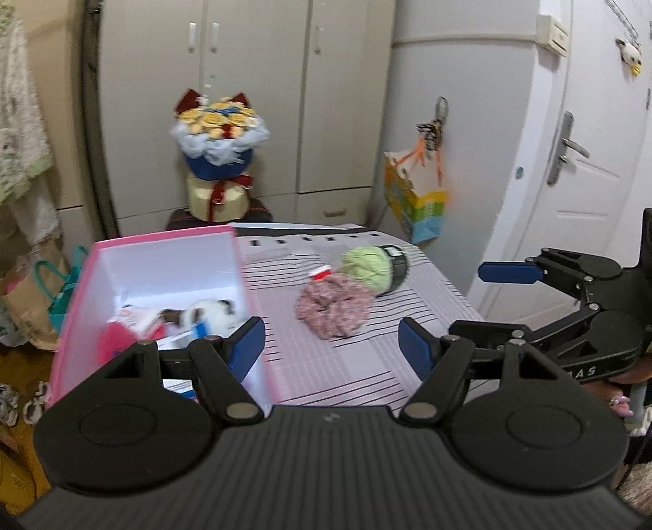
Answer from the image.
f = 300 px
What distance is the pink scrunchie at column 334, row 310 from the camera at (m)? Approx. 0.409 meters
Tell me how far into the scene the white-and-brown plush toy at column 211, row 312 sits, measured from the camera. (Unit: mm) Approx. 321 millimeters
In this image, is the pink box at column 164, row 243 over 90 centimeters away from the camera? No
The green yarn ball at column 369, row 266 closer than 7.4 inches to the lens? No
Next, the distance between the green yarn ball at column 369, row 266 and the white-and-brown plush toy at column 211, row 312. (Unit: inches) Approx. 9.2 inches
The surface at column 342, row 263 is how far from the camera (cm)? Approx. 47.4 centimeters
